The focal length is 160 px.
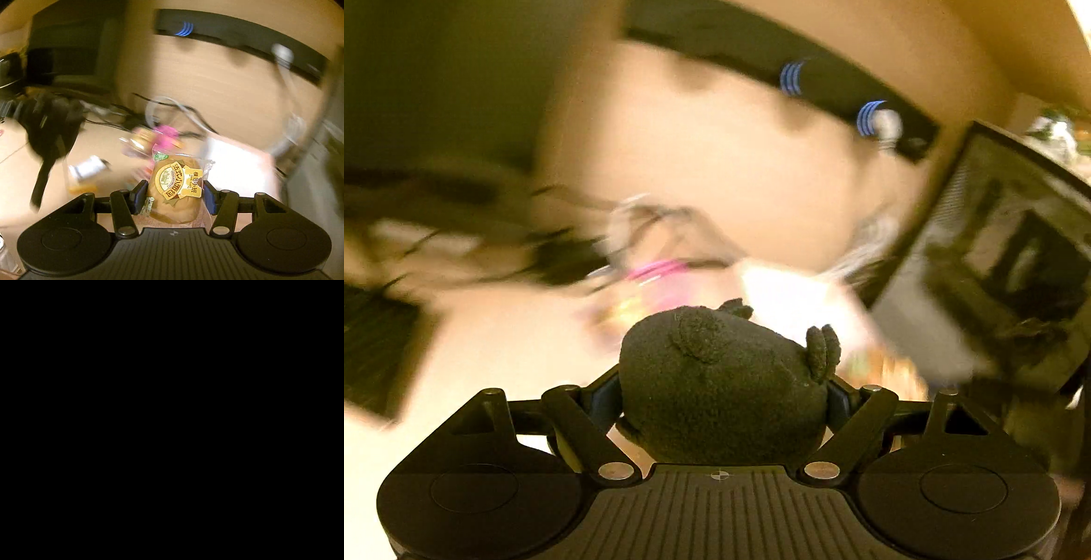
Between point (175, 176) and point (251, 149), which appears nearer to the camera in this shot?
point (175, 176)

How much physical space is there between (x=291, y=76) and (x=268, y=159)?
23.1 cm

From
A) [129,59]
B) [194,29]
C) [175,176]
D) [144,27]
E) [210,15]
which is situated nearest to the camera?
[175,176]

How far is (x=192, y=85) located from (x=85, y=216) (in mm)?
433

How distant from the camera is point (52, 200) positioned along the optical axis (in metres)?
0.24

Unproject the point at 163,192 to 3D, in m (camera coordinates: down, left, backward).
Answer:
(0.035, 0.006, -0.113)

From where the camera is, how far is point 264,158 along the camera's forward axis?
374 millimetres

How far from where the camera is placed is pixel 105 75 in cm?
36.9

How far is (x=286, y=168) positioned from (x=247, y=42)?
0.36m

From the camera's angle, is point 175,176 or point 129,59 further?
point 129,59

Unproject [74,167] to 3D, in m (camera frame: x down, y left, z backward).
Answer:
(0.054, 0.228, -0.326)

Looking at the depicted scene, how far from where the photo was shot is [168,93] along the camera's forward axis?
47.4 cm

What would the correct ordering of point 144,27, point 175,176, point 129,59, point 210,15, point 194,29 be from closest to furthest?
point 175,176, point 210,15, point 194,29, point 144,27, point 129,59

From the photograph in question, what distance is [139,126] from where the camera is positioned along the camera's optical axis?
1.578 ft

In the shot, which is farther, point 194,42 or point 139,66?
point 139,66

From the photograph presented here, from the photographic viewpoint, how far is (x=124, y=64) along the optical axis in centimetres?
48.5

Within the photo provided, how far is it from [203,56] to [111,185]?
39.1 cm

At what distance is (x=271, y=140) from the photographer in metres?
0.40

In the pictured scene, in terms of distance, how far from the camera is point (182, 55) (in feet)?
1.31

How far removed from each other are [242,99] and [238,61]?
0.338 feet

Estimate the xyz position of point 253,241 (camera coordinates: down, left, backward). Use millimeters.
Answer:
(36, -30, -46)

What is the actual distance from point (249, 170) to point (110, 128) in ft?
1.40

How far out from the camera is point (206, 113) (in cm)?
45.2
